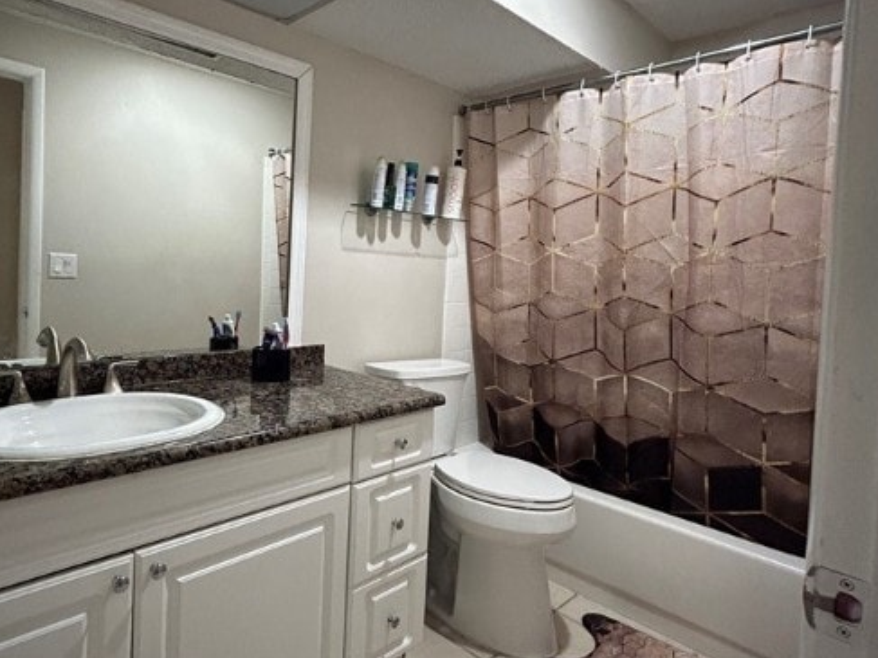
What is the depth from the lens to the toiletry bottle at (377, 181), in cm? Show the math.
Edge pixels: (380, 158), (376, 212)
Real size parallel to the image plane: about 19.5 cm
Apparent size = sqrt((380 - 376)^2 + (212 - 158)^2) = 54 px
Focal length: about 510 px
Distance from the camera = focal length * real size / apparent size = 510 * 19.5 / 54 = 184.2 cm
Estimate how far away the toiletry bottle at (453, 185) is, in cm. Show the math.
Edge pixels: (458, 148), (451, 221)
Real size parallel to the image plane: about 29.7 cm
Apparent size = sqrt((458 - 451)^2 + (221 - 148)^2) = 73 px
Distance from the camera = focal length * real size / apparent size = 510 * 29.7 / 73 = 207.5 cm
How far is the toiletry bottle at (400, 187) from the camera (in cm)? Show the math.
Edge pixels: (401, 162), (398, 212)
Real size parallel to the image plane: about 18.8 cm
Apparent size = sqrt((401 - 398)^2 + (212 - 162)^2) = 50 px
Distance from the camera = focal length * real size / apparent size = 510 * 18.8 / 50 = 191.8 cm
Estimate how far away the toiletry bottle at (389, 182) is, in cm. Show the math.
Edge pixels: (391, 161), (388, 210)
Real size parallel to the image plane: about 18.1 cm
Apparent size = sqrt((391 - 388)^2 + (210 - 161)^2) = 49 px
Distance from the camera = focal length * real size / apparent size = 510 * 18.1 / 49 = 188.4 cm
